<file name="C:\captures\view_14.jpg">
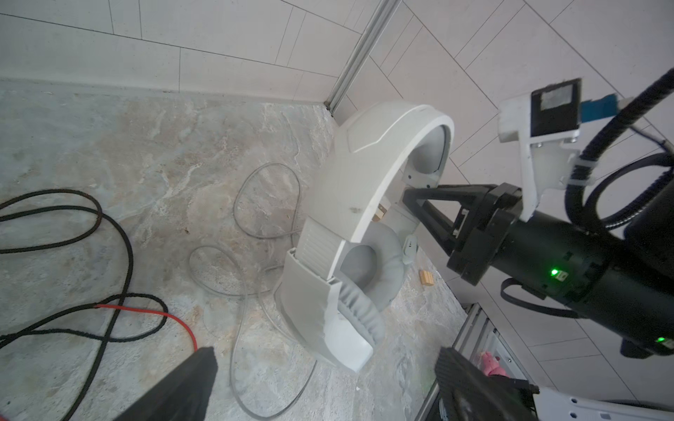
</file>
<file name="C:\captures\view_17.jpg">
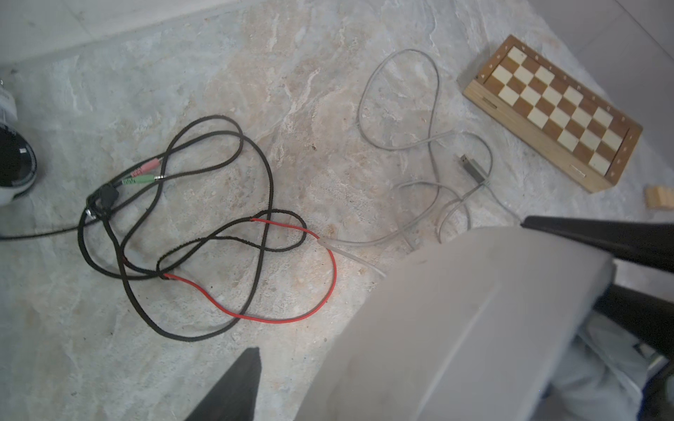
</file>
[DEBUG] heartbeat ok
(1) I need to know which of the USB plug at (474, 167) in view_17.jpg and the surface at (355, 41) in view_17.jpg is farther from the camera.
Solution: The surface at (355, 41) in view_17.jpg
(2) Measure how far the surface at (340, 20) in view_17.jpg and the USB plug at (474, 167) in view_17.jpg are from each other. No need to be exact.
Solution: Approx. 32 centimetres
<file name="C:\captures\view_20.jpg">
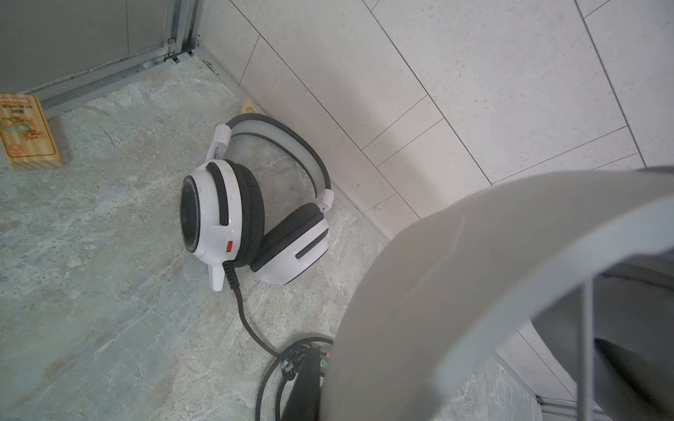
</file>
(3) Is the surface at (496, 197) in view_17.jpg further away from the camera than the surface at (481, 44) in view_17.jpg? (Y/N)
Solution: N
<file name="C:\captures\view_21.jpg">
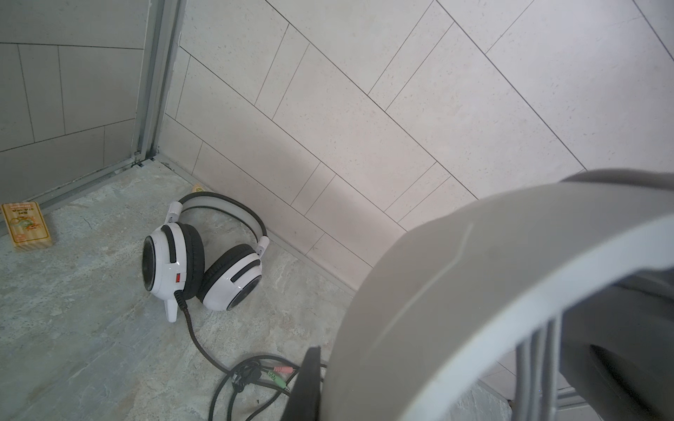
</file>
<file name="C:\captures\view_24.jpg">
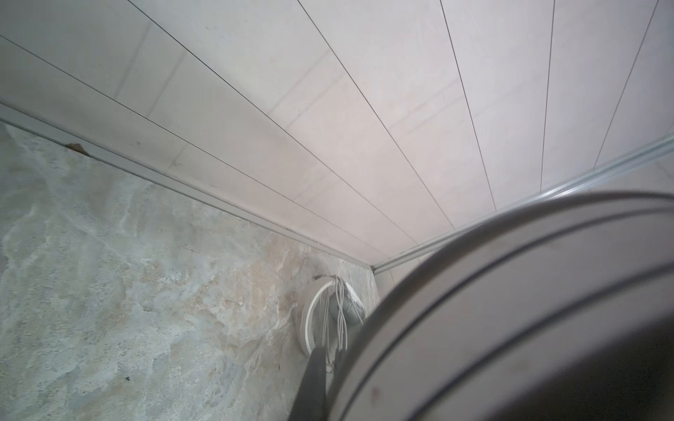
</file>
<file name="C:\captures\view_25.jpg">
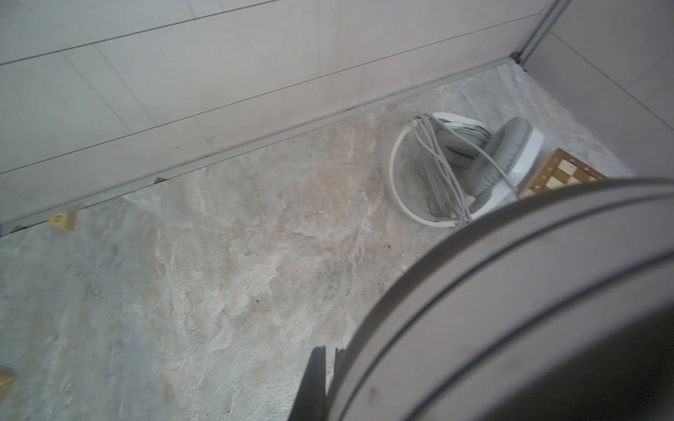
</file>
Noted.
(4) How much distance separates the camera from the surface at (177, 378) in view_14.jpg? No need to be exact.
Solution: Approx. 7 centimetres
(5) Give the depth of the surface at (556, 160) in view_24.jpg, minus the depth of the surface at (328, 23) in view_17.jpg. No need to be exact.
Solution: 20 centimetres
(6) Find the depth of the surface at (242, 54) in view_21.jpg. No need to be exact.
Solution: Approx. 38 centimetres
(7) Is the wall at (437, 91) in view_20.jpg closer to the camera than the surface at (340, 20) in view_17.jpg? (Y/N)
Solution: Y
